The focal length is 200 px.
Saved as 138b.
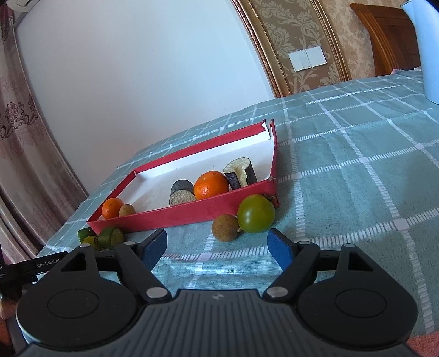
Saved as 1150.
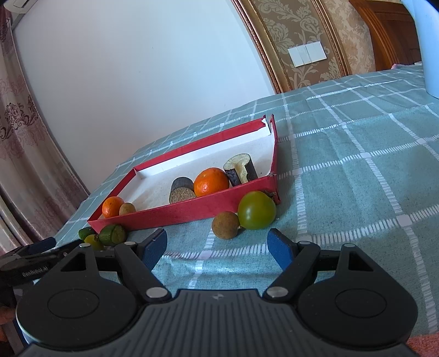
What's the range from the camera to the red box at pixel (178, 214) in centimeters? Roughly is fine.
23 cm
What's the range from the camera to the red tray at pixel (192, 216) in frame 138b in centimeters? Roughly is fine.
23 cm
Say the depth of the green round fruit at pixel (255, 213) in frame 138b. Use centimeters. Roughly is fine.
17 cm
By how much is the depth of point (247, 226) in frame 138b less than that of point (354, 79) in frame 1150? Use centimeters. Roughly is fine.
27 cm
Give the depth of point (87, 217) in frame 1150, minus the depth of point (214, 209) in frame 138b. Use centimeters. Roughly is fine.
22 cm
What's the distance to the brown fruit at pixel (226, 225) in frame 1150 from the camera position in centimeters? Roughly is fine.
18 cm
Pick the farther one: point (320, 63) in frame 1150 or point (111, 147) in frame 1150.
Point (111, 147) in frame 1150
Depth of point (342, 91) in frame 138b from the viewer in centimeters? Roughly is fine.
44 cm
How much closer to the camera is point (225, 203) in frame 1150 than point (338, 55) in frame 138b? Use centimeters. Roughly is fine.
49 cm
